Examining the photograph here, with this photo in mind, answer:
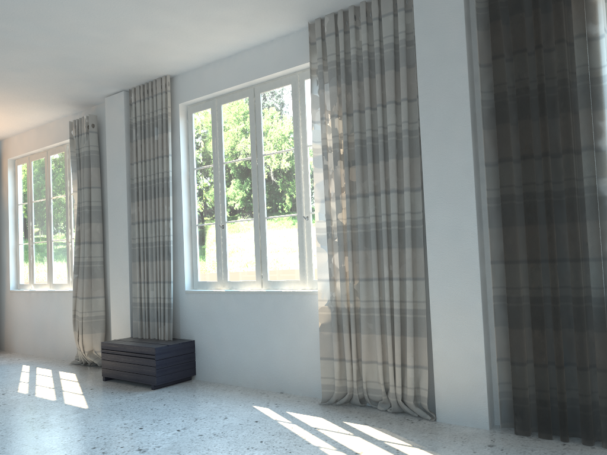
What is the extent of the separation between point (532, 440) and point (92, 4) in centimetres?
440

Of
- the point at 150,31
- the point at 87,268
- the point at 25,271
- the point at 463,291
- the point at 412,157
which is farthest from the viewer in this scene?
the point at 25,271

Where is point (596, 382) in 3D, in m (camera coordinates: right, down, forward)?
(1.81, 0.91, 3.24)

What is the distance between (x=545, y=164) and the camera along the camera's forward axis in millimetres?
3319

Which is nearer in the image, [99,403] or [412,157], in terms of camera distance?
[412,157]

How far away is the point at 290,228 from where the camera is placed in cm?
485

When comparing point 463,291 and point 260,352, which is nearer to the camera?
point 463,291

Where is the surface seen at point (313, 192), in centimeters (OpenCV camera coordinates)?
(9, -37, 469)

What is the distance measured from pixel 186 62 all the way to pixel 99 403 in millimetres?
3358

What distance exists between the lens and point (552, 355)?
337 cm

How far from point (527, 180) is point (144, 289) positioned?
4.12 m

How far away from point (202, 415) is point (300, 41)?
10.7ft

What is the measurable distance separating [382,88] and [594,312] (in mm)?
2184

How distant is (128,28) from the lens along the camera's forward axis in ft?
14.8

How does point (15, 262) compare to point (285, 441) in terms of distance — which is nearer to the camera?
point (285, 441)

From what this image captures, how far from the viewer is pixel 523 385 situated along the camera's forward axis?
133 inches

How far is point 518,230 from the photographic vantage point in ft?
11.5

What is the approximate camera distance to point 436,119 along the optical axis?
377cm

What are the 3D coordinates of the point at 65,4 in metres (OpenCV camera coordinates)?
(-1.83, -1.76, 4.03)

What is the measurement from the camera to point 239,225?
5227 mm

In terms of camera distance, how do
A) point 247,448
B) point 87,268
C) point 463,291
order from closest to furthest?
point 247,448, point 463,291, point 87,268

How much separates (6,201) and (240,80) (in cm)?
497

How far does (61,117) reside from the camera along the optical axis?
7.01 metres
